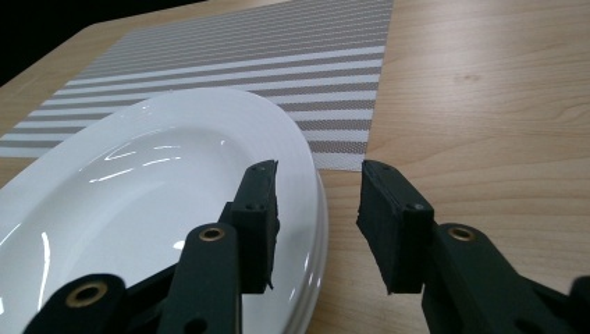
How far from the spot at <372, 152> is the spot at <458, 54>? [cm] Digits only. 12.1
How far is the spot at <372, 152> from where the picture was taken? [cm] Digits only. 20.2
depth of the spot at <359, 157>
[cm] Digits only. 20.1
From the camera, how far is the spot at <259, 20>? [cm] Digits only. 40.3
